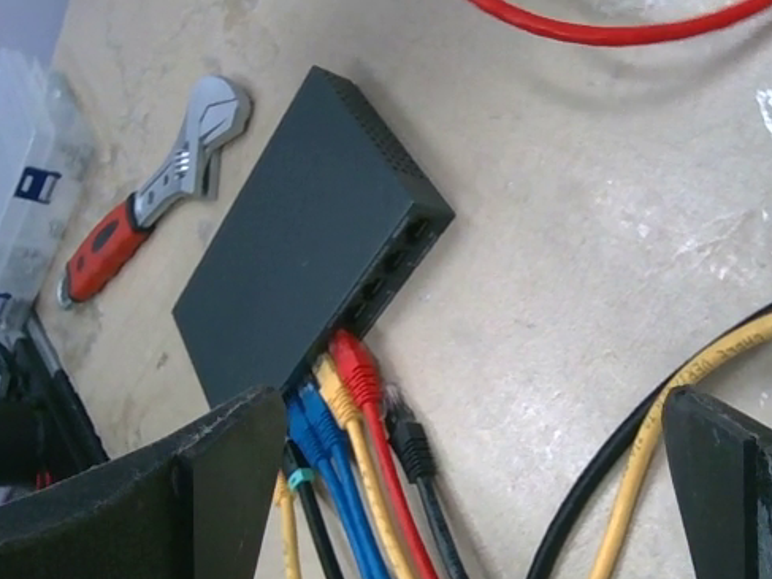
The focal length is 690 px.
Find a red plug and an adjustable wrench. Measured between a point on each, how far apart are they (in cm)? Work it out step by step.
Red plug: at (352, 357), depth ≈ 28.6 cm
Adjustable wrench: at (184, 178), depth ≈ 39.5 cm
Gap across the image ≈ 15.3 cm
Depth gap = 39.5 − 28.6 = 10.9 cm
Distance = √(gap across the image² + depth gap²) = √(15.3² + 10.9²) = 18.8 cm
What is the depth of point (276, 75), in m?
0.369
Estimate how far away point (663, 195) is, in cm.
22.2
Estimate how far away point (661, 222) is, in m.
0.222
